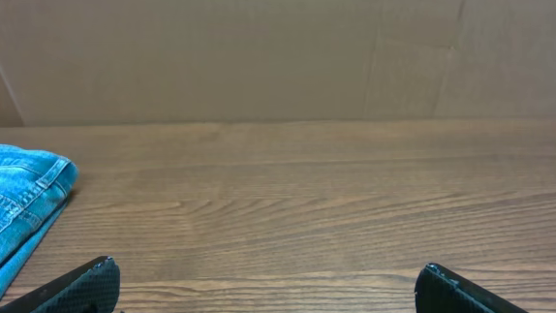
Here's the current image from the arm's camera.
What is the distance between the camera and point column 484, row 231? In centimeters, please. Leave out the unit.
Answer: 35.7
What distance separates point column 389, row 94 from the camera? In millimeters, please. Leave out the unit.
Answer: 618
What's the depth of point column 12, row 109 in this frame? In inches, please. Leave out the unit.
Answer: 22.9
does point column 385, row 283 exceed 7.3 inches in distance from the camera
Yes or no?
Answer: yes
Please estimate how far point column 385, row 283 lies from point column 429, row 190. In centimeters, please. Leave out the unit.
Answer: 18.5
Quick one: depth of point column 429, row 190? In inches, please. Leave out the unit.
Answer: 16.8
